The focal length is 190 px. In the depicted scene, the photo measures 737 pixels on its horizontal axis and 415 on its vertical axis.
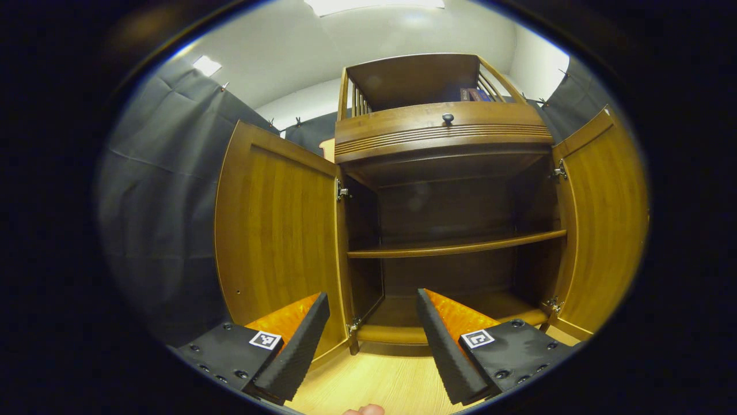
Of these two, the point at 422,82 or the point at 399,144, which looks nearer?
the point at 399,144

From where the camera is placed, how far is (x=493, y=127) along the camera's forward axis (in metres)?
0.31

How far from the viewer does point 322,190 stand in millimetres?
355

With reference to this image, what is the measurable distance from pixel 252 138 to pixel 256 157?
3.3cm

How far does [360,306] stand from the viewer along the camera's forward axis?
1.534 ft

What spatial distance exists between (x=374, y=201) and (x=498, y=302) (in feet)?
2.09

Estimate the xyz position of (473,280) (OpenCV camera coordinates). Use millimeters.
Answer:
(427, 316, 616)

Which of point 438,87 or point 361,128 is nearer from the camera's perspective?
point 361,128

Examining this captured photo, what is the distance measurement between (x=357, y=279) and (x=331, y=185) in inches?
11.60

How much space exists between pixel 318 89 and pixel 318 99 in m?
0.25

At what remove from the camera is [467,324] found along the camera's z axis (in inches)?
3.10

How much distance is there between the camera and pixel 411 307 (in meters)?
0.58

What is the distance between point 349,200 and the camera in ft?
1.55

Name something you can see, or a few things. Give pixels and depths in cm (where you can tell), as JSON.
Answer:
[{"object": "bare shelf", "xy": [455, 246]}, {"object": "shoe cabinet", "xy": [443, 129], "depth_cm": 34.5}]

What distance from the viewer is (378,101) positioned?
770 mm

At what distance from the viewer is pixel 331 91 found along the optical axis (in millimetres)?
1417

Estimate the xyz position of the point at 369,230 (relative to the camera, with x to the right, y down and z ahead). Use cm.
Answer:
(0.2, 7.1, 61.0)

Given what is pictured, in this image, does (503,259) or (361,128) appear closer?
(361,128)
